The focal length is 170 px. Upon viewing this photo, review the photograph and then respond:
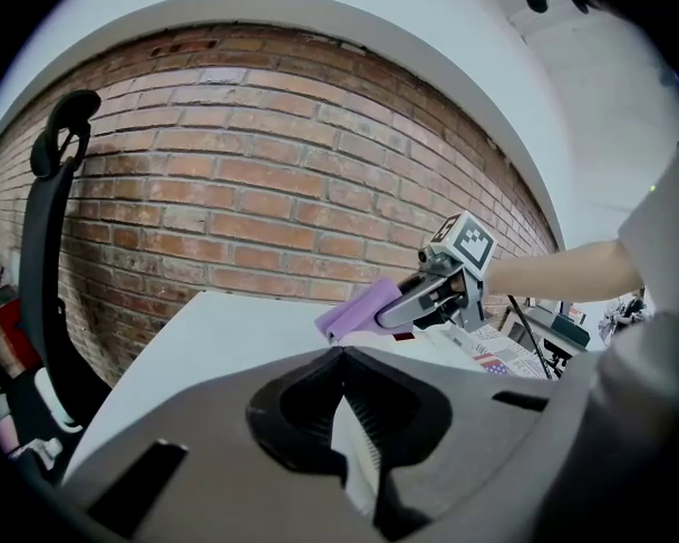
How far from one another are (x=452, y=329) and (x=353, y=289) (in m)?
0.286

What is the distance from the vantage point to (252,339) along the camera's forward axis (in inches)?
9.96

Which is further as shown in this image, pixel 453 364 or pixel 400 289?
pixel 453 364

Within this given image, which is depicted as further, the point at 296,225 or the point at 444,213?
the point at 444,213

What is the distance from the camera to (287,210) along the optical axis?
13.41 inches

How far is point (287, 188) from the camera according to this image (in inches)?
12.85

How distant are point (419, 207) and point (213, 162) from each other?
519 millimetres

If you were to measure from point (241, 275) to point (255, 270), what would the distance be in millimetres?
37

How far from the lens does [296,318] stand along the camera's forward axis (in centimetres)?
34.4

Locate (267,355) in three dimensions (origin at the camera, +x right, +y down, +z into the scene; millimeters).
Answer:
(-110, 128, 231)

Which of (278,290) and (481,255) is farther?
(278,290)

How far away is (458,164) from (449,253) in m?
0.473

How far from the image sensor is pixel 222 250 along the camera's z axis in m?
0.326

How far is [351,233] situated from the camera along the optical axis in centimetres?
39.7

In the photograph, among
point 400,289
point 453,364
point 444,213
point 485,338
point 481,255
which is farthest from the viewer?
point 444,213

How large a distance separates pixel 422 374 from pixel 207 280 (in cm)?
43.6

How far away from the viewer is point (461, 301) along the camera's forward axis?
0.646 feet

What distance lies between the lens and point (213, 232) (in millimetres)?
310

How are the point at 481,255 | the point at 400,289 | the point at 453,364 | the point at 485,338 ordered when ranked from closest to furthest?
the point at 481,255
the point at 400,289
the point at 453,364
the point at 485,338

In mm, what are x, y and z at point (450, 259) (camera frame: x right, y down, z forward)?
(144, -15, 194)

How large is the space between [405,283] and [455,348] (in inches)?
9.78

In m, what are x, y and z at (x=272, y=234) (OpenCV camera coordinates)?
(-0.146, -0.080, 0.348)

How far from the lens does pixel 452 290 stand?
7.92 inches
